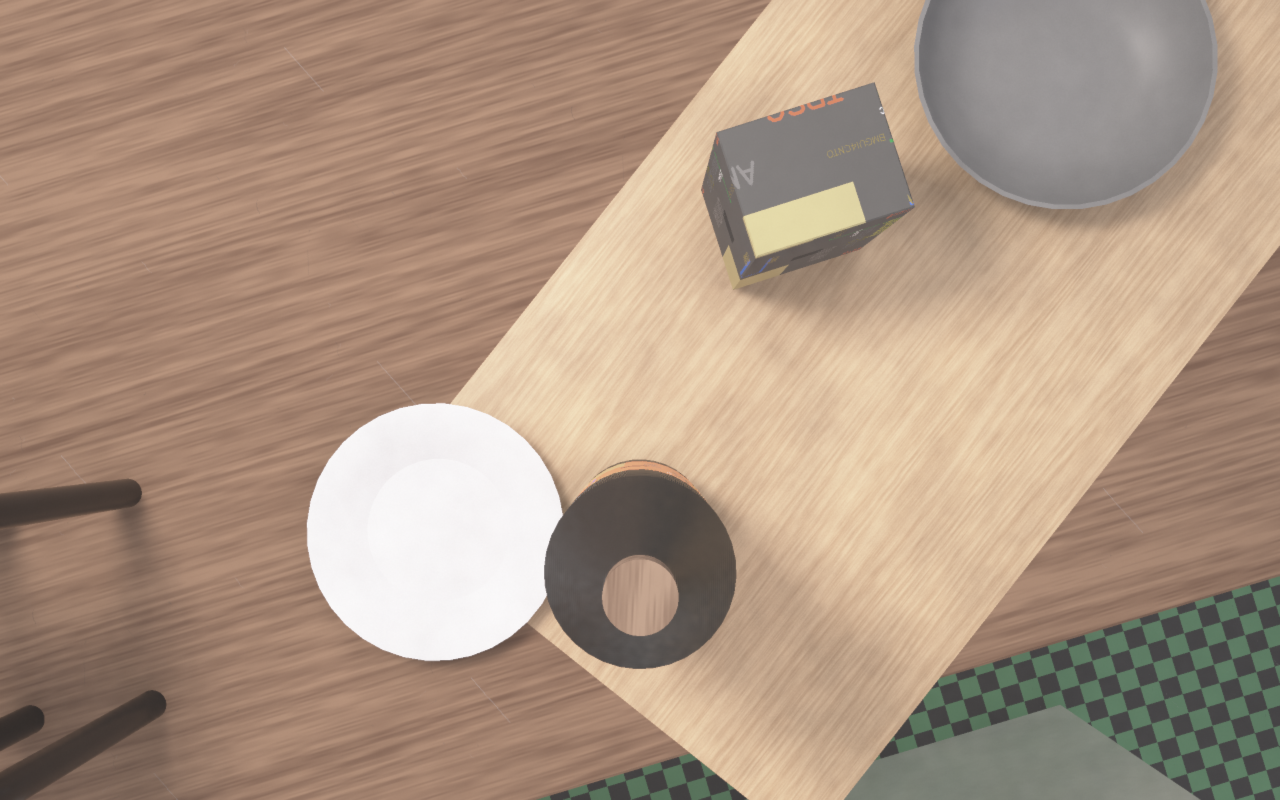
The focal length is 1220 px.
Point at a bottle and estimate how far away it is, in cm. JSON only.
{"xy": [640, 567], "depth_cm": 47.8}
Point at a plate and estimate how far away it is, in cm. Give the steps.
Pixel: (433, 531)
Opposite edges: (407, 656), (457, 406)
Apparent span = sqrt((457 - 407)^2 + (656 - 406)^2) = 255 px
True span: about 16.1 cm
Depth = focal length * true span / apparent span = 1220 * 16.1 / 255 = 77.0 cm
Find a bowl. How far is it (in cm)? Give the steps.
Pixel: (1066, 92)
Opposite edges: (922, 104), (1210, 104)
Apparent span = 1210 - 922 = 288 px
True span: about 17.6 cm
Depth = focal length * true span / apparent span = 1220 * 17.6 / 288 = 74.6 cm
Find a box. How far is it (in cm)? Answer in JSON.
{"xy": [804, 185], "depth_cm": 63.1}
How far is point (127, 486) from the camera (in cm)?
77.1
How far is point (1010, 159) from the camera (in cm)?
78.3
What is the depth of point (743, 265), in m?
0.70
